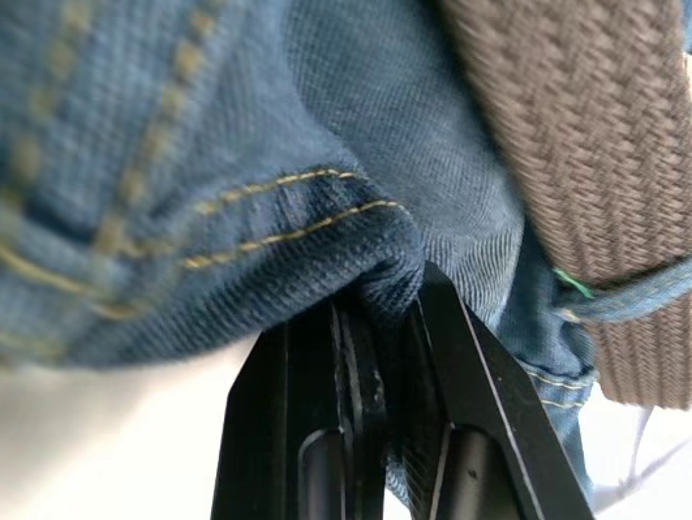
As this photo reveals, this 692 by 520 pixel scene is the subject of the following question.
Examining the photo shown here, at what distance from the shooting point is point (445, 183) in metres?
0.098

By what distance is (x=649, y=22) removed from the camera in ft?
0.293

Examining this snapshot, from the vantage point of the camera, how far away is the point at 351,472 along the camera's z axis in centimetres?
6.6

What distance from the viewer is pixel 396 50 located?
0.258ft

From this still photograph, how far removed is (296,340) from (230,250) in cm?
1.4

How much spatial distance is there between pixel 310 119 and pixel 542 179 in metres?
0.066

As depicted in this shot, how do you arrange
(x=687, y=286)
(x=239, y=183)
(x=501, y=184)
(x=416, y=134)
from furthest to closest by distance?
(x=687, y=286) > (x=501, y=184) > (x=416, y=134) > (x=239, y=183)

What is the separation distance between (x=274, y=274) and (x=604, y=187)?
8.9 centimetres

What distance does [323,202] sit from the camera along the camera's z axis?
6.7cm

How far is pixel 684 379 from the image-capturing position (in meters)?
0.206

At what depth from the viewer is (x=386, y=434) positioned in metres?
0.069

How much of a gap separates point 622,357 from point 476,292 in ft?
0.370

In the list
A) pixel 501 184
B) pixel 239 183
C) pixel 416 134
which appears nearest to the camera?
pixel 239 183

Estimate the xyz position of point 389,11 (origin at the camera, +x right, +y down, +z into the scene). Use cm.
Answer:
(0.6, -3.7, 7.5)

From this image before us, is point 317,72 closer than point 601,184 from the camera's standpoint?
Yes

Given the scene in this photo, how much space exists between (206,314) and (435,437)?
0.032 m

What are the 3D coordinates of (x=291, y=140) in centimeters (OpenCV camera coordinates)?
(-0.7, -1.6, 6.5)

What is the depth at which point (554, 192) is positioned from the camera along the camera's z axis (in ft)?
0.390

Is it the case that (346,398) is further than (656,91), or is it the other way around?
(656,91)

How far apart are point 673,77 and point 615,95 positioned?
0.011 metres

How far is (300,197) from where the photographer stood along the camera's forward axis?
6.6 cm

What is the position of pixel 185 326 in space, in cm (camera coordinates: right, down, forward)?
(-2.1, 0.8, 6.5)
